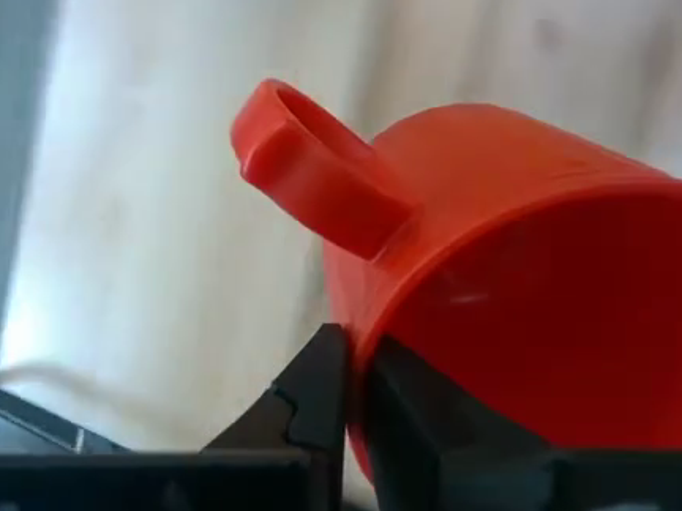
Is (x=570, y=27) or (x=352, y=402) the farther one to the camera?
(x=570, y=27)

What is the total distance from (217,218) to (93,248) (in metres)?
0.081

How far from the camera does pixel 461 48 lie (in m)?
0.373

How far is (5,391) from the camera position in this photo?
30.3 centimetres

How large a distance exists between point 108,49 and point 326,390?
27.5 cm

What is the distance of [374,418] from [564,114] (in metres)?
0.330

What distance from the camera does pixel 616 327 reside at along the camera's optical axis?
0.144 meters

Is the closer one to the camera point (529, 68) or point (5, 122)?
point (529, 68)

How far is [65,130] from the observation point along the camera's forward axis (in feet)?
0.934

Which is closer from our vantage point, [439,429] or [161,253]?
[439,429]

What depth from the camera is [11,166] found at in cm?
151.4

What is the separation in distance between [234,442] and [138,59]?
0.267m

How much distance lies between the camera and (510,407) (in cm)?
14.5

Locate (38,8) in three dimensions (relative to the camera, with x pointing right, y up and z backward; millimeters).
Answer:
(-929, 760, -1496)

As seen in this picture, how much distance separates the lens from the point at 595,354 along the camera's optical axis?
0.146 metres

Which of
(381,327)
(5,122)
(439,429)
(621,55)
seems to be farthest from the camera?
(5,122)

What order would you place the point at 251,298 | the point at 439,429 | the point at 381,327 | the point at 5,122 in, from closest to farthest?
1. the point at 439,429
2. the point at 381,327
3. the point at 251,298
4. the point at 5,122

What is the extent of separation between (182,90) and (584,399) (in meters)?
0.229

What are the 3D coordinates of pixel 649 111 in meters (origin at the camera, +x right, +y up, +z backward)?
(0.197, 0.093, -0.342)

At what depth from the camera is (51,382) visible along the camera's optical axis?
0.943ft

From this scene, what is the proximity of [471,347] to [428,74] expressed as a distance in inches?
10.88

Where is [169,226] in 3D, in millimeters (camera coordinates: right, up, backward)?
(-91, 15, -265)

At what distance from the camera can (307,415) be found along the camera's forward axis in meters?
0.066
